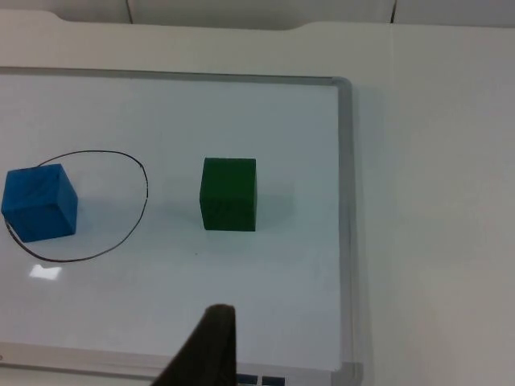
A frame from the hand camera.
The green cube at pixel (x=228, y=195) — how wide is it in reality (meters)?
0.050 meters

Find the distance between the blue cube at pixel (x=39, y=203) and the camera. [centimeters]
43.1 centimeters

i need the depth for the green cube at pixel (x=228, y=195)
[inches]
16.9 inches

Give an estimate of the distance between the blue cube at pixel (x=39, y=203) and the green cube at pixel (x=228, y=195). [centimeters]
16.5 centimeters

